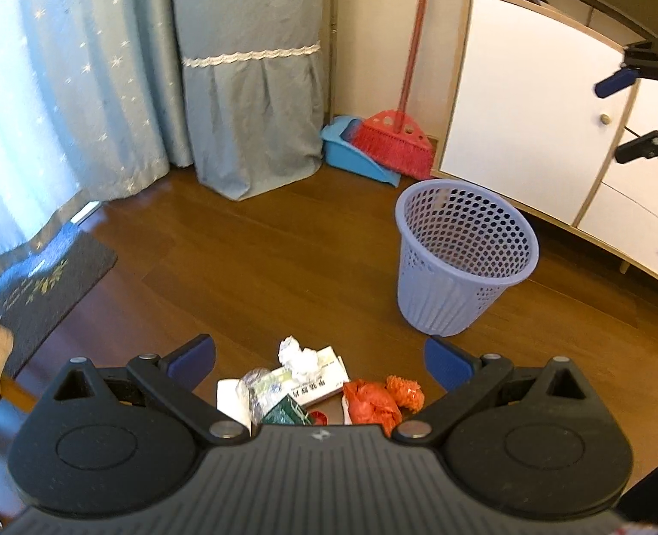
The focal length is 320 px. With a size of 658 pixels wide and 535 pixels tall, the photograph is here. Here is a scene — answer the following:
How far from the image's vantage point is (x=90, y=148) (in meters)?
0.671

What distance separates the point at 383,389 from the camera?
443mm

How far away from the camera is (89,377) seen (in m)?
0.070

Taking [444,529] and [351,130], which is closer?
[444,529]

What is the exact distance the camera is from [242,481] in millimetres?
46

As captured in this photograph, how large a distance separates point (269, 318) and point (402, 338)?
24.7cm

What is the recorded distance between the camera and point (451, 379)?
4.27 inches

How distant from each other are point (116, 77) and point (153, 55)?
0.336 feet

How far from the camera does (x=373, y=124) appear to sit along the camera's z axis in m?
0.858

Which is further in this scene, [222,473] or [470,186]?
[470,186]

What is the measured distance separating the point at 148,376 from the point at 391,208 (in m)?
0.772

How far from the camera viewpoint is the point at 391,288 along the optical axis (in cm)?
62.9

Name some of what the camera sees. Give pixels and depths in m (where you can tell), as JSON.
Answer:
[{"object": "red broom", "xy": [393, 142], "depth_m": 0.837}, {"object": "clear plastic bottle", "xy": [256, 388]}, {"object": "lavender mesh wastebasket", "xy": [464, 254]}, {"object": "flat medicine box", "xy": [318, 379], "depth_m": 0.465}, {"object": "white cabinet", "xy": [531, 128]}, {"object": "blue dustpan", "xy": [350, 151], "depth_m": 0.838}]

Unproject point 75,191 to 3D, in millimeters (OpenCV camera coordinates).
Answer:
(-743, -229, 693)

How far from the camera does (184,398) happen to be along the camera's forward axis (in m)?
0.071

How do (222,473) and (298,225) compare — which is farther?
(298,225)

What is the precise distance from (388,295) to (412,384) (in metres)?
0.200

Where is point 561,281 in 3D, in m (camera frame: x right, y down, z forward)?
(0.594, 0.033, 0.652)
